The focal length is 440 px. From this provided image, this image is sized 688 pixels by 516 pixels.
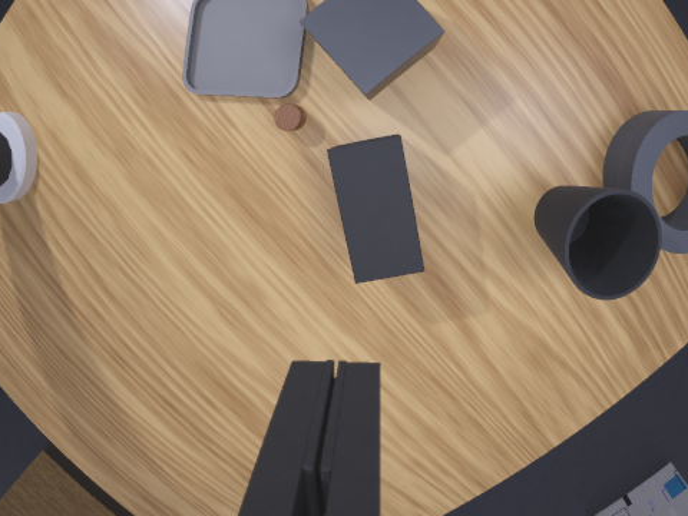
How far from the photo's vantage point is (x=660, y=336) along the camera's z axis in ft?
1.14

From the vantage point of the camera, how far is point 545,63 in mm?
292

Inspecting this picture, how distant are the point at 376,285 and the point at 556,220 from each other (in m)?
0.15

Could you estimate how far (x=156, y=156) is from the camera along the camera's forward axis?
34.2 cm

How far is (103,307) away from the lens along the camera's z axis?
390 millimetres

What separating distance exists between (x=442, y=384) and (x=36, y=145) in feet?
1.47

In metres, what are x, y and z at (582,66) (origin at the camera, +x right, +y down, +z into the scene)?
(0.184, -0.152, 0.289)

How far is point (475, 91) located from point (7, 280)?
1.654ft

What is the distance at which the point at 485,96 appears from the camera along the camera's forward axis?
1.003ft

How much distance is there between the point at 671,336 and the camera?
346 millimetres

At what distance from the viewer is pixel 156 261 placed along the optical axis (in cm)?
37.0

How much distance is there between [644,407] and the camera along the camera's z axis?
112.6cm

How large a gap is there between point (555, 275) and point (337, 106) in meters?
0.22

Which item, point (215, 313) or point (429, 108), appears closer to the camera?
point (429, 108)

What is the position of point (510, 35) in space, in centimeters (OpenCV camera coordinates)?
(12.3, -17.0, 28.9)

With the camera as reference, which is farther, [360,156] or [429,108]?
[429,108]

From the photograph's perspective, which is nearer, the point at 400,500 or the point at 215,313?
the point at 215,313
